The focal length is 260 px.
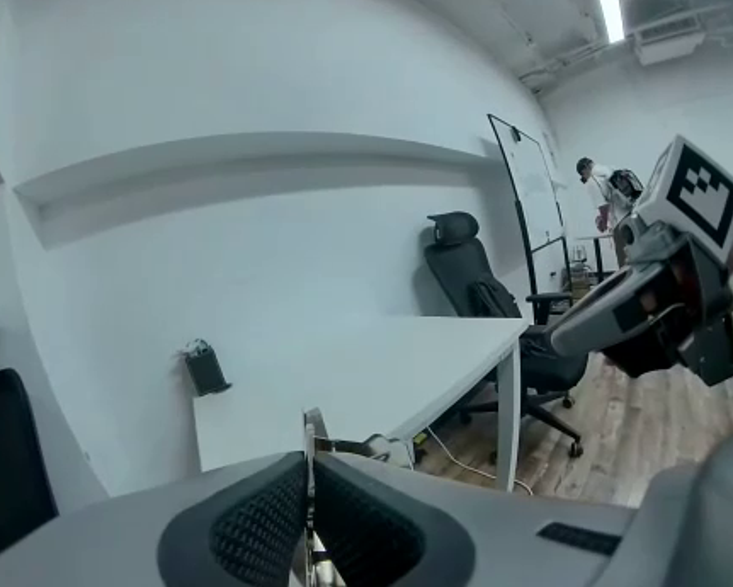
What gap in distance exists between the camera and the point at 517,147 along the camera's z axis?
6.237 feet

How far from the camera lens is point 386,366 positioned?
624mm

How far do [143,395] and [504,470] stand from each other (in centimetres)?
128.8

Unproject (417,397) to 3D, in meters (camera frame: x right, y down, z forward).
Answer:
(0.099, 0.188, 0.455)

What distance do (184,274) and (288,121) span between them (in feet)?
2.19

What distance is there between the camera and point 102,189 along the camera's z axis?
1.838 feet

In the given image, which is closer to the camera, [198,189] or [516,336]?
[516,336]

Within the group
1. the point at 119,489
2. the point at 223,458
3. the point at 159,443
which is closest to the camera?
the point at 223,458

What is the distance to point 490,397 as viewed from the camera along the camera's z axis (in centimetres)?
165.7

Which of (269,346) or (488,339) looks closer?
(488,339)

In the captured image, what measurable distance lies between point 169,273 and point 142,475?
73.0 centimetres

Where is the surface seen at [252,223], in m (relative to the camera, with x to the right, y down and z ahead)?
(-0.416, -0.274, 0.896)

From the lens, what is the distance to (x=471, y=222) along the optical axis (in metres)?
1.53

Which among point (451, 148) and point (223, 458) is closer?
point (223, 458)

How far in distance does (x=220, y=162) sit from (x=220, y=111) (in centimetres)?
20.0

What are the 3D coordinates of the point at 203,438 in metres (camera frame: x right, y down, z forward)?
(-0.327, 0.297, 0.403)

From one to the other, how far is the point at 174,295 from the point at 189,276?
83mm

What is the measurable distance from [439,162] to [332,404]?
1.77 meters

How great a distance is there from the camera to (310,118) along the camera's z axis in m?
0.90

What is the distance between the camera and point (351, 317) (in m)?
1.13

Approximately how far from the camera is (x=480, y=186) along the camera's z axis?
81.80 inches

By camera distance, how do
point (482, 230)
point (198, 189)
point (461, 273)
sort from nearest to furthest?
point (198, 189)
point (461, 273)
point (482, 230)

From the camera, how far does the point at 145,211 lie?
0.66 metres
